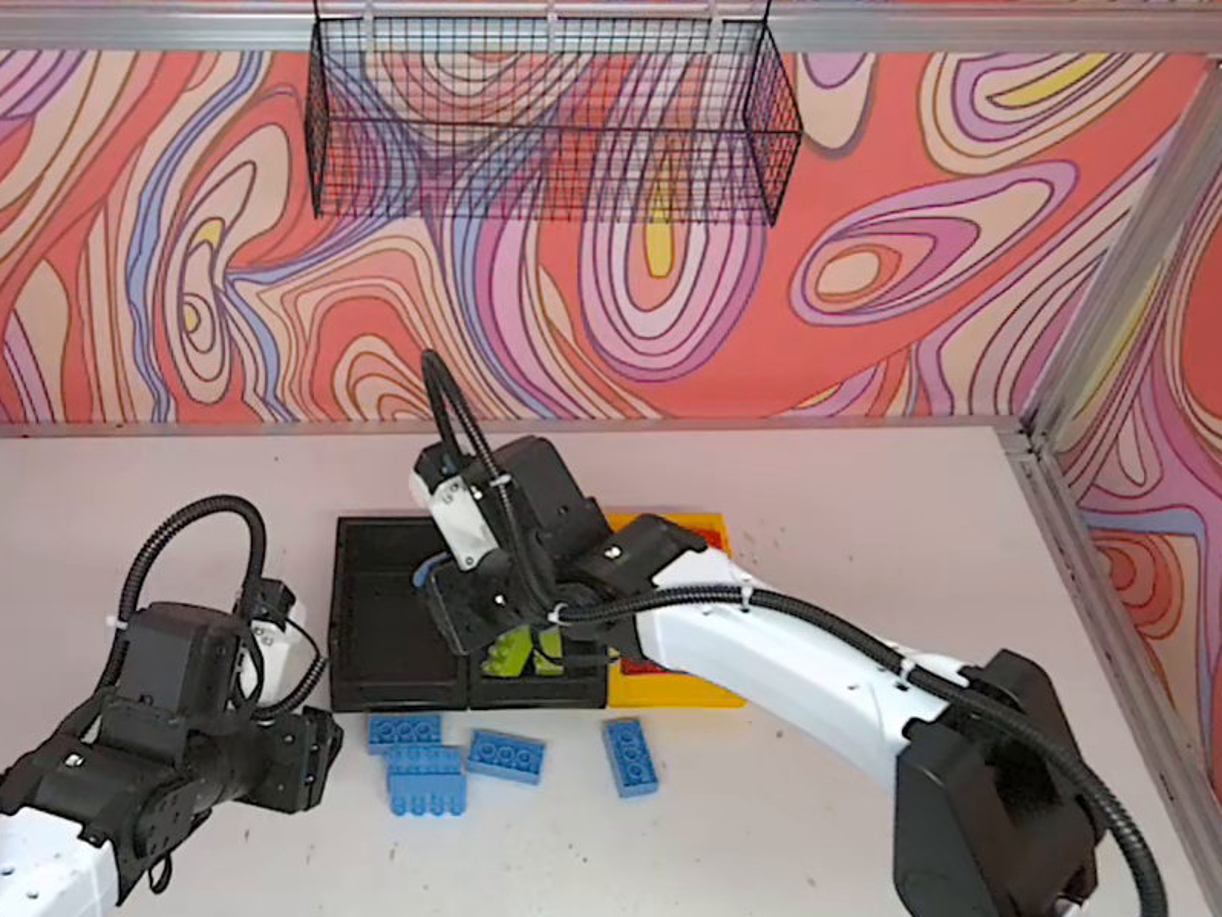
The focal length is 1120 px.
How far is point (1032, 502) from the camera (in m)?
1.21
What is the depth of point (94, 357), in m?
1.21
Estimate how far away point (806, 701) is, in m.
0.58
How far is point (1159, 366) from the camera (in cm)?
109.2
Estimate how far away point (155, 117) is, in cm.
100.8
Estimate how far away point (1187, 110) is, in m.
1.01
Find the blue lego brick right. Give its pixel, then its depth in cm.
(634, 772), 95.6 cm
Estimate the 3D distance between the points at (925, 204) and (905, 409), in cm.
28.0
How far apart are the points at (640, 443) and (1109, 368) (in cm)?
49.5
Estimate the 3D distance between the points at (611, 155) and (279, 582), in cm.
56.1
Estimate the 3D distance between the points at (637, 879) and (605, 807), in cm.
6.5
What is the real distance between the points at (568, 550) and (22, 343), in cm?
74.6
